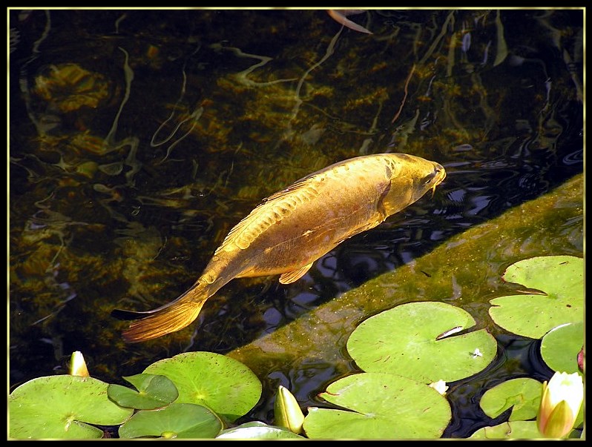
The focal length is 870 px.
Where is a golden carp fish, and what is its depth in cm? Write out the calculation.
Pixel: (299, 230)
Edge pixels: (124, 331), (435, 162)
Size in the image = sqrt((435 - 124)^2 + (331 - 162)^2) = 354 px
Physical size ≈ 46.7 cm
Distance = focal length * physical size / size in the image = 870 * 46.7 / 354 = 114.8 cm
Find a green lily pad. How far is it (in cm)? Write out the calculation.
Pixel: (421, 345)
Edge pixels: (348, 340), (496, 346)
Size in the image = sqrt((496 - 348)^2 + (346 - 340)^2) = 148 px
Physical size ≈ 18.2 cm
Distance = focal length * physical size / size in the image = 870 * 18.2 / 148 = 107.0 cm
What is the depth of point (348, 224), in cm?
116.4
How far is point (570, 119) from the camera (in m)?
1.258
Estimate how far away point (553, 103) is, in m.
1.254
